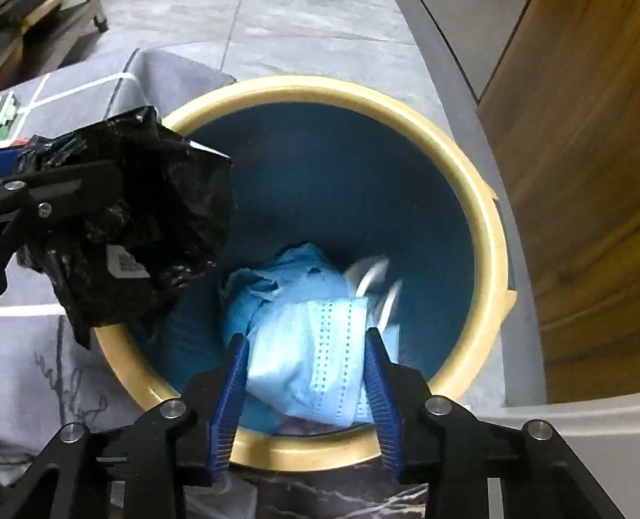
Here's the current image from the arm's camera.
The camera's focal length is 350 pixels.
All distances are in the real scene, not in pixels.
Input: How far would I have to move to get from point (294, 69) to point (108, 369) in a straight line?
Output: 25.0 inches.
Input: ok so point (98, 463) and point (90, 402), which one is further away from the camera in this shot
Output: Point (90, 402).
Input: Please estimate how far point (574, 233) lies from point (90, 402).
Output: 17.6 inches.
Input: does point (327, 125) sit further than 5 inches away from the lens
Reply YES or NO.
Output: YES.
Input: I'd like the distance from the camera to point (534, 155).
Output: 13.8 inches.
Input: Looking at this photo, would you say point (294, 69) is nearer to the camera than point (574, 233)? Reply YES or NO.
Output: NO.
